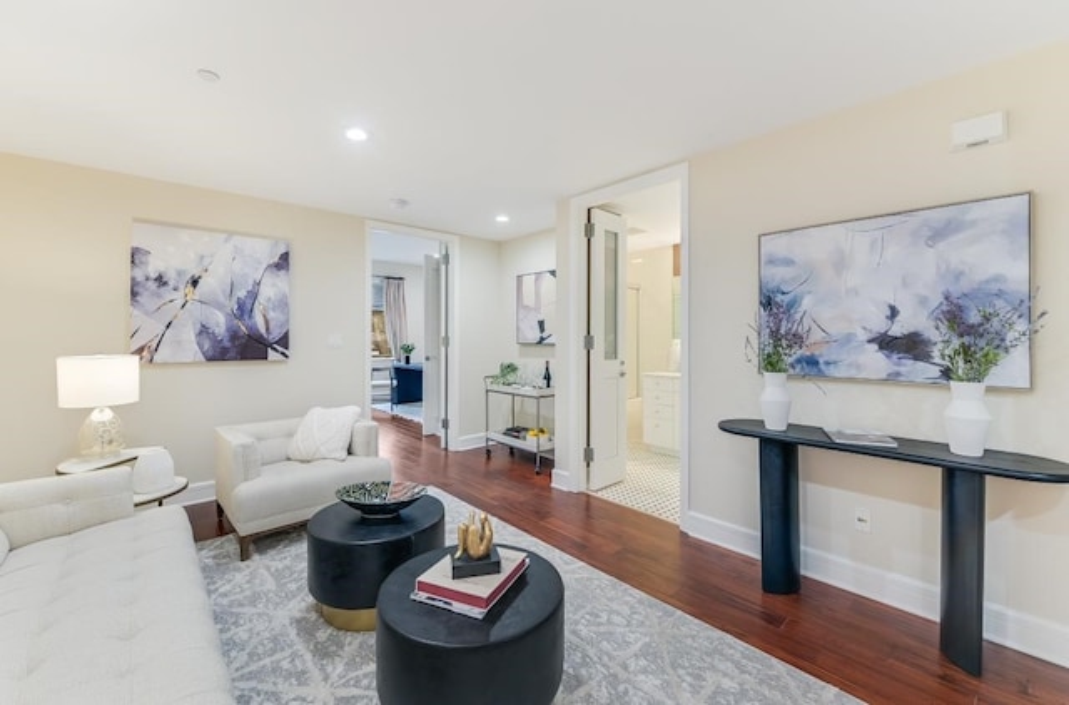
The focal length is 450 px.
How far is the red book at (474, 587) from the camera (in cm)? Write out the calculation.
Opposite edges: (415, 580), (529, 562)
Real span ≈ 38.9 cm
Apparent span = √((529 − 415)² + (580 − 562)²) = 115 px
Distance = focal length × real span ÷ apparent span = 450 × 38.9 ÷ 115 = 152.2 cm
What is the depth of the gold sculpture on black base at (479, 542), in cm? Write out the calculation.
Opposite edges: (476, 512), (476, 577)
Real span ≈ 23.0 cm
Apparent span = 577 − 512 = 65 px
Distance = focal length × real span ÷ apparent span = 450 × 23.0 ÷ 65 = 159.2 cm
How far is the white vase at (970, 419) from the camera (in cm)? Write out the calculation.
Opposite edges: (969, 382), (965, 456)
Real span ≈ 30.7 cm
Apparent span = √((969 − 965)² + (456 − 382)²) = 74 px
Distance = focal length × real span ÷ apparent span = 450 × 30.7 ÷ 74 = 186.7 cm
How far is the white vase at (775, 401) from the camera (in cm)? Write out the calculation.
Opposite edges: (775, 372), (775, 431)
Real span ≈ 31.1 cm
Apparent span = 431 − 372 = 59 px
Distance = focal length × real span ÷ apparent span = 450 × 31.1 ÷ 59 = 237.2 cm
